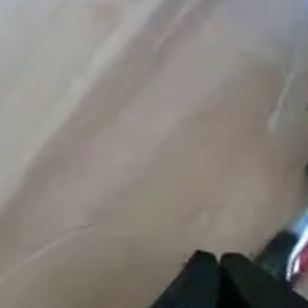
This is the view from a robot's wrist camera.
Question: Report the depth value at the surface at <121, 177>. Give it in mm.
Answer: Depth: 102 mm.

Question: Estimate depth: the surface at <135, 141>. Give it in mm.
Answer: The surface at <135, 141> sits about 103 mm away.

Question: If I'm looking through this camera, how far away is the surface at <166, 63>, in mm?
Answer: Roughly 111 mm.

